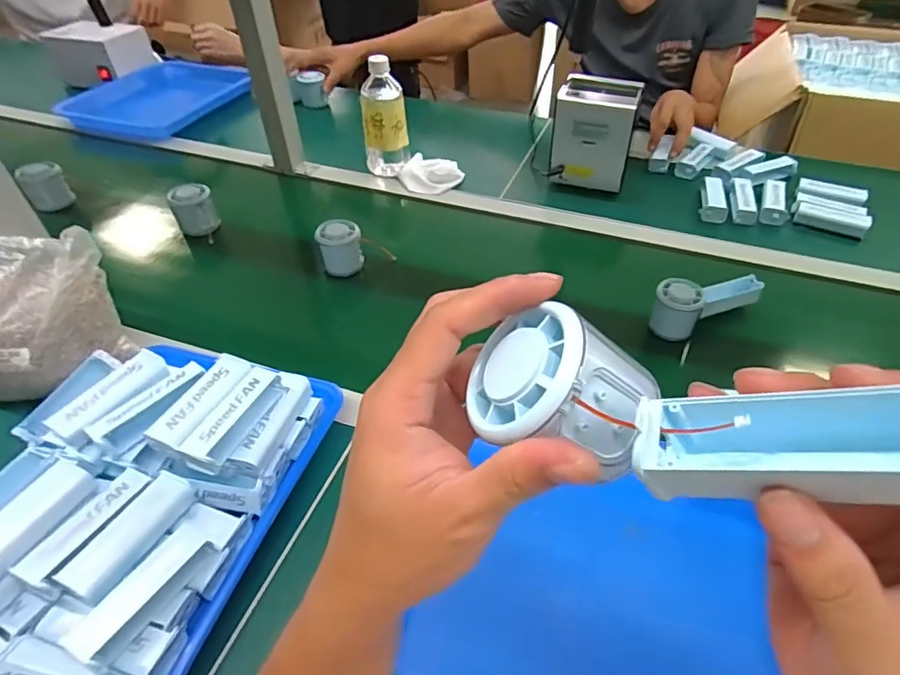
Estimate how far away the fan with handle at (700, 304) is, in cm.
68.6
